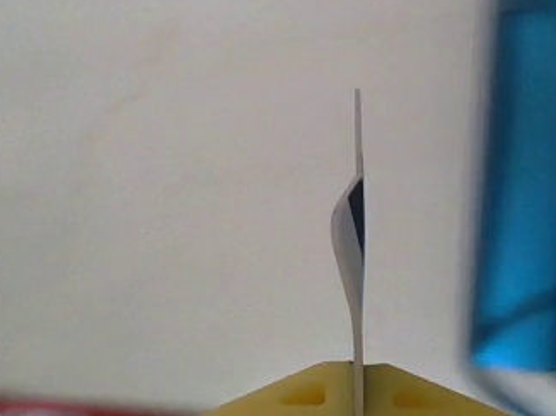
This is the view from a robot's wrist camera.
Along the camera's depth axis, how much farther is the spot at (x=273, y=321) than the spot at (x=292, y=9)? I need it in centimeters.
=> About 3.2 centimeters
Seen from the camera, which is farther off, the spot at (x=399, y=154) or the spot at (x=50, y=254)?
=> The spot at (x=50, y=254)
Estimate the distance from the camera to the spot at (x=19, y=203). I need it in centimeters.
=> About 26.5 centimeters
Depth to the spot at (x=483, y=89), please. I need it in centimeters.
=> About 18.2 centimeters
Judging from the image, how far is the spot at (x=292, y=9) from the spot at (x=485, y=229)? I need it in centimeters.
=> About 8.7 centimeters
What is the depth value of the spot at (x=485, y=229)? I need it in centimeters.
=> About 19.1 centimeters
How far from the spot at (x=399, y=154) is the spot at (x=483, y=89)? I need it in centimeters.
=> About 3.1 centimeters
